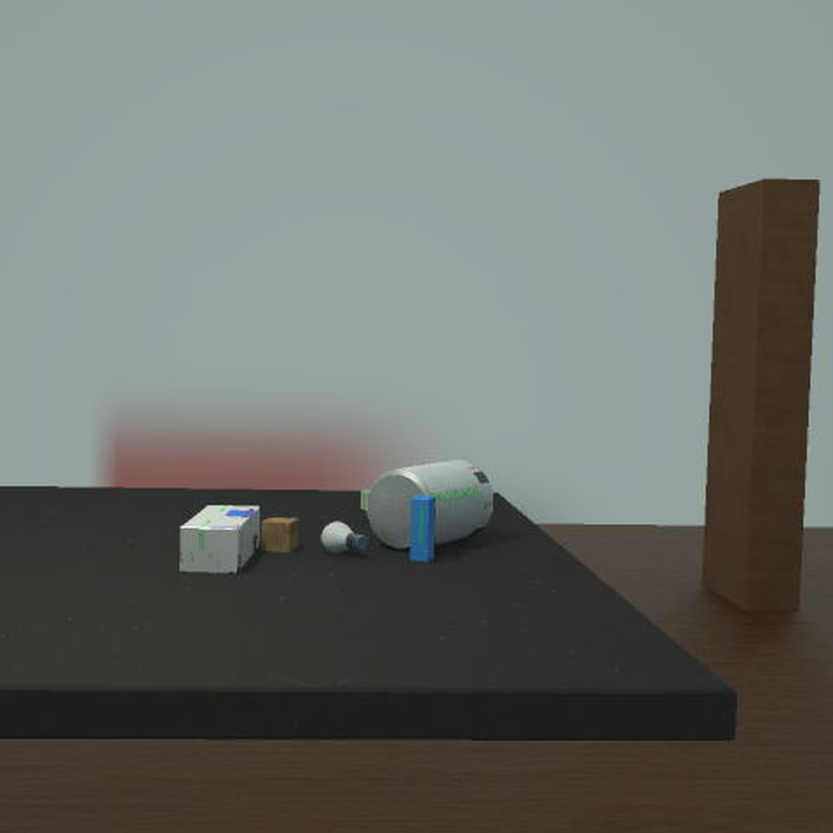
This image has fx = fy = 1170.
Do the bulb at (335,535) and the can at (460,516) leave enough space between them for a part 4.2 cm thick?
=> No.
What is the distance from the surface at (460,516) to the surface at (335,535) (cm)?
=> 12.0 cm.
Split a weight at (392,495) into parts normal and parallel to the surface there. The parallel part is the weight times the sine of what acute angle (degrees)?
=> 90°.
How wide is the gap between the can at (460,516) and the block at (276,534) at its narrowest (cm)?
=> 6.3 cm.
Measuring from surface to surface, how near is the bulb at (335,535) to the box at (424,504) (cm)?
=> 3.8 cm.
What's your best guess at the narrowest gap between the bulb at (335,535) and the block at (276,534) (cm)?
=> 2.7 cm.
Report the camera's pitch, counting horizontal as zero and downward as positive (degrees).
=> 5°.
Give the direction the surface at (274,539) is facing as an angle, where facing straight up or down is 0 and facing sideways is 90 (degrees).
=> 90°.
